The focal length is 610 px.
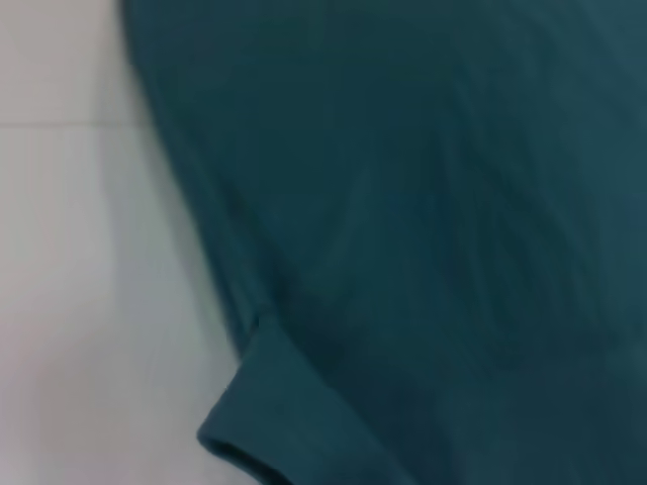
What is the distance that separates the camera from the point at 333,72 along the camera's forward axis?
0.416 metres

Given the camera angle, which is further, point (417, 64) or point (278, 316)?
point (417, 64)

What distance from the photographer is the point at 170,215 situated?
1.114 ft

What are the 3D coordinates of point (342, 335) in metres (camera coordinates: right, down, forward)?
(0.014, 0.048, 0.327)

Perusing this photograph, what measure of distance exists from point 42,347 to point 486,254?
25.1 cm

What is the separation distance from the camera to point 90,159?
0.344 metres

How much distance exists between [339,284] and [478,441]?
0.356 feet

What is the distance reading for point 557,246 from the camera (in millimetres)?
393

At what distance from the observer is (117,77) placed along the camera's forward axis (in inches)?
14.73

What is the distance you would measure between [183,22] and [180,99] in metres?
0.064

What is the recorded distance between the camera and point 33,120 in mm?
347

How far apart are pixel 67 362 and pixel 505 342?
23.2 centimetres

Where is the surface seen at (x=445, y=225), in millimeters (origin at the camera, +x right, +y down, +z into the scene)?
(79, -13, 379)

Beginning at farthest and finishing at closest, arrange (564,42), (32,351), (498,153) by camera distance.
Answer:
(564,42), (498,153), (32,351)

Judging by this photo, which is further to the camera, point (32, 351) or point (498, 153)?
point (498, 153)

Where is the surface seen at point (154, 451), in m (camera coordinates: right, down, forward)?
(-0.074, 0.093, 0.282)

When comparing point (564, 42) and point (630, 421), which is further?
point (564, 42)

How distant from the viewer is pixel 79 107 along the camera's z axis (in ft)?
1.174

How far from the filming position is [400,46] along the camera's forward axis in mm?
444

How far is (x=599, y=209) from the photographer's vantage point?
41.6 cm

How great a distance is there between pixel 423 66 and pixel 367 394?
0.803 feet

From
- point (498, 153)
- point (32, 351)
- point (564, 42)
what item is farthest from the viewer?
point (564, 42)

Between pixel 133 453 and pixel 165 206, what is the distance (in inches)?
5.15
